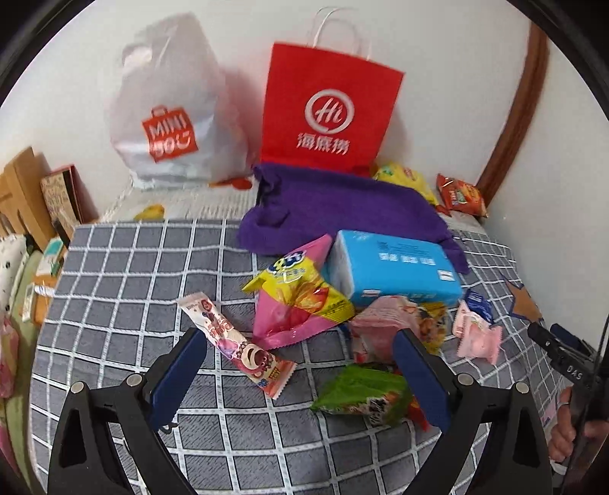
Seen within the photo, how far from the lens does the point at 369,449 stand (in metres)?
0.154

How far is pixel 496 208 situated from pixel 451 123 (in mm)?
320

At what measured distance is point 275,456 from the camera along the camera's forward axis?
14.2cm

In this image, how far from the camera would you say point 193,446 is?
134 millimetres

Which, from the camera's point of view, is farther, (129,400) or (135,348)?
(135,348)

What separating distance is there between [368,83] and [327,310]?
1.211ft

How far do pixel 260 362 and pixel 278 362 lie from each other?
0.055ft

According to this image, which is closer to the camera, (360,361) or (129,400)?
(129,400)

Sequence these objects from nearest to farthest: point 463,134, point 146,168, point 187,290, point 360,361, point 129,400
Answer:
point 129,400, point 360,361, point 187,290, point 146,168, point 463,134

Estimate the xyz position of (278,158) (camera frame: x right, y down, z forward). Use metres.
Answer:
(-0.040, -0.200, 0.408)

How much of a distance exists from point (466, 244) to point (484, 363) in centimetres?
27.7

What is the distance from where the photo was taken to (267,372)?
0.186 metres

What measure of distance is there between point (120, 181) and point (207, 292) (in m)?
0.516

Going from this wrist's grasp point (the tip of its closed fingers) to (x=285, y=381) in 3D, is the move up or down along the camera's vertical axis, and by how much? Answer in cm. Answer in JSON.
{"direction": "down", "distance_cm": 6.8}

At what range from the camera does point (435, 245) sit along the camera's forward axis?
0.280m

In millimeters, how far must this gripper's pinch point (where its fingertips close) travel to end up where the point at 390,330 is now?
75

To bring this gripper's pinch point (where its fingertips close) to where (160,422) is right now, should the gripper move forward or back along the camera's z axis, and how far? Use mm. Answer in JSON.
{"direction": "back", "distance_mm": 74}

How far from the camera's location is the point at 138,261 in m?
0.247

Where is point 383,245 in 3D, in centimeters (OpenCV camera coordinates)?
(9.5, -2.2, 25.4)

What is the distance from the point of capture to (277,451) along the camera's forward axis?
14.4 centimetres

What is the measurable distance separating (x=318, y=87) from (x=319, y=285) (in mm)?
328

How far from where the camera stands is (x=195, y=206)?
34.5 centimetres

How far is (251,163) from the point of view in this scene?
43.7 centimetres

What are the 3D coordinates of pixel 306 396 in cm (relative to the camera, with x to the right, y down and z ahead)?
(0.6, 11.7, 18.5)

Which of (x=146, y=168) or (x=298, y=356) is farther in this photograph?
(x=146, y=168)

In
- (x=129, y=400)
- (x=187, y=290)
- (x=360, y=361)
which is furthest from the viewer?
(x=187, y=290)

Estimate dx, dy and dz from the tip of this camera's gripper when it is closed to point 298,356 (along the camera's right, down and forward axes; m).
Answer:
(-0.001, 0.053, 0.081)
